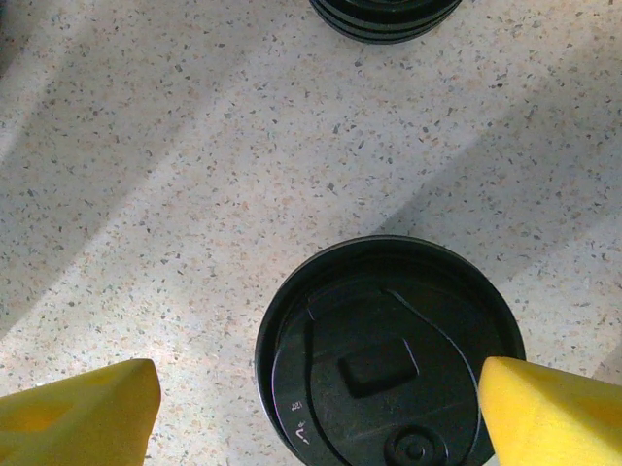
Check if the spot at pixel column 140, row 181 is closer to camera than the spot at pixel column 388, row 441. (Y/N)

N

Distance of the spot at pixel column 68, row 96 from the lens? I need it in meters. No need to be exact. Leave out the unit.

0.23

What depth would a depth sensor at the camera report for the spot at pixel column 308, row 157? I need it in meters. No need to be exact. Leave out the unit.

0.21

Estimate how far from the lens the spot at pixel column 379, row 100 is. I need it in meters. No need to be exact. Leave out the unit.

0.21

Distance of the spot at pixel column 313, row 186 from the lens? I need it in meters. No need to be exact. Leave out the unit.

0.21

Compute the norm of the vector from the spot at pixel column 379, row 100 to the spot at pixel column 544, row 344. I need it in meters. No need to be exact. Leave out the unit.

0.16

